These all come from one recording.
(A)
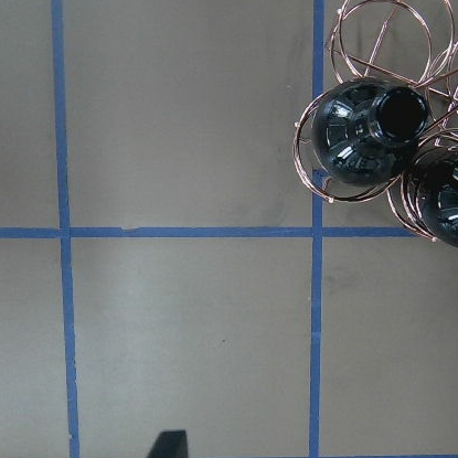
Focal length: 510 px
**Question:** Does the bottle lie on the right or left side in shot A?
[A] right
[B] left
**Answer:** [A]

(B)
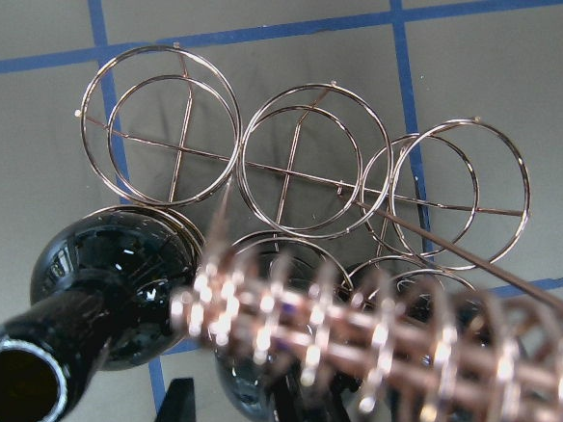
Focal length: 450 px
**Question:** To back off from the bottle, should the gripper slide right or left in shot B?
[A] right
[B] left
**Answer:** [A]

